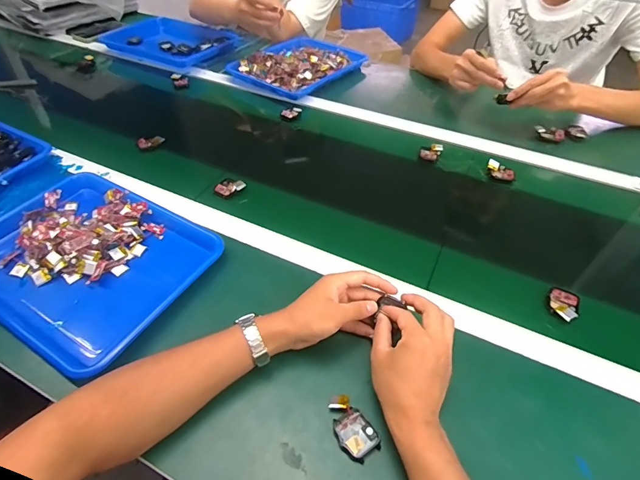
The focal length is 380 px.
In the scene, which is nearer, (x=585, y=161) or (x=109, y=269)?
(x=109, y=269)

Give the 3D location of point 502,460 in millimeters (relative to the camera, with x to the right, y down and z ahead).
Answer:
(185, 224, 395)

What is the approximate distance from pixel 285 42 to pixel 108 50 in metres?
0.503

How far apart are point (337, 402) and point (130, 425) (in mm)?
208

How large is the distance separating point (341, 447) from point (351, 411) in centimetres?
3.7

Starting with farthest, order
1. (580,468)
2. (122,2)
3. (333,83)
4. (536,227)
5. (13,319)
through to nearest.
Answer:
(122,2)
(536,227)
(333,83)
(13,319)
(580,468)

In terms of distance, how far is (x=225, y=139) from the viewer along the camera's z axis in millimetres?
1948

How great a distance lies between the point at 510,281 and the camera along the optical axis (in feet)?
1.844

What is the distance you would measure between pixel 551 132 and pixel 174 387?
0.837 m

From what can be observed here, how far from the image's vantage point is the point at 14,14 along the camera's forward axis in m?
1.105

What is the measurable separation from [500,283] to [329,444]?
33.9 centimetres

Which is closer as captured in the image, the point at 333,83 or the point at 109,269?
the point at 109,269

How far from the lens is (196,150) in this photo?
6.537 feet

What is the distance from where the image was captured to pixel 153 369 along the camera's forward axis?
14.86 inches

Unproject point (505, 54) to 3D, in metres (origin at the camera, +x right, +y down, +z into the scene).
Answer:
(0.469, -0.469, 0.986)

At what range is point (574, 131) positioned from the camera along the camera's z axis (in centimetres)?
79.9

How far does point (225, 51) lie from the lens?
1.038m

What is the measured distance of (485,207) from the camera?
1160 mm

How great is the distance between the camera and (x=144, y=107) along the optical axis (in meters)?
1.695

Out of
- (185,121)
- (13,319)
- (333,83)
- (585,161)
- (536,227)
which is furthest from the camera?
(185,121)

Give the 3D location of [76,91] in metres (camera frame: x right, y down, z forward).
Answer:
(-0.823, -0.501, 1.275)

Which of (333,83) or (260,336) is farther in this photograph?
(333,83)

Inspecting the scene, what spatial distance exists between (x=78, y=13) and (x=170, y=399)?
124.6cm
